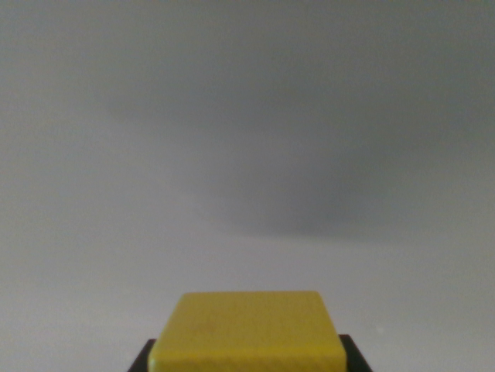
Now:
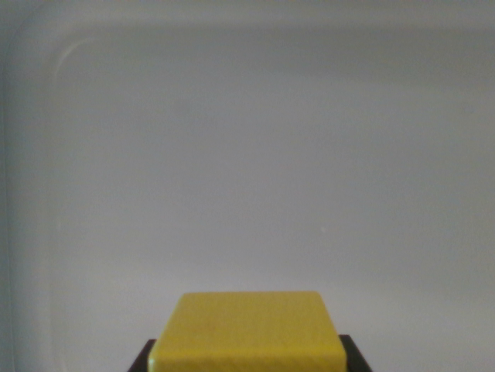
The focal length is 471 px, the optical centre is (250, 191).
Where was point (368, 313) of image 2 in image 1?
out of view
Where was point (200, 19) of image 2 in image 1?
out of view
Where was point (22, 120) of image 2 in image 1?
out of view
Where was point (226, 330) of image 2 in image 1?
moved
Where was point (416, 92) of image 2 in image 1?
out of view
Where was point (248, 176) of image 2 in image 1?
[245, 231]
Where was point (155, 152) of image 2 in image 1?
[71, 187]
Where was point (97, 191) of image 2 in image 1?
out of view
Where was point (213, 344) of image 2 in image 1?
moved
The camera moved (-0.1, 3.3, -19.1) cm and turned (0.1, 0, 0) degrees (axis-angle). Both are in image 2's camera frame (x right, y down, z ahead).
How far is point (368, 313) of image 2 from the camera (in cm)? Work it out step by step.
In image 1: out of view, so can't triangulate
Estimated depth ≈ 42.6 cm
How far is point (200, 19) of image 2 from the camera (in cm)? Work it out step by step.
In image 1: out of view, so can't triangulate
Estimated depth ≈ 40.3 cm
